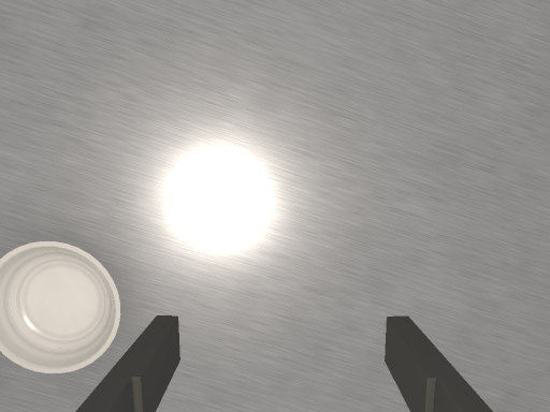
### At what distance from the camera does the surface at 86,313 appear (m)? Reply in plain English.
The surface at 86,313 has a depth from the camera of 0.238 metres.

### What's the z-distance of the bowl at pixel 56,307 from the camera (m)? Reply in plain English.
The bowl at pixel 56,307 sits 0.237 metres from the camera.

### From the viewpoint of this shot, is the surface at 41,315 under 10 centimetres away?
No.

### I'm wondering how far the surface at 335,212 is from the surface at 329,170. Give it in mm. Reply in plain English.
The surface at 329,170 and the surface at 335,212 sit about 30 millimetres from each other.

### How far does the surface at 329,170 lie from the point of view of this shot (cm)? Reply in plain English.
From the lens, the surface at 329,170 is about 23.8 centimetres away.

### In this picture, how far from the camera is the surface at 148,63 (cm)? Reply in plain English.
Relative to the camera, the surface at 148,63 sits at a depth of 22.8 centimetres.

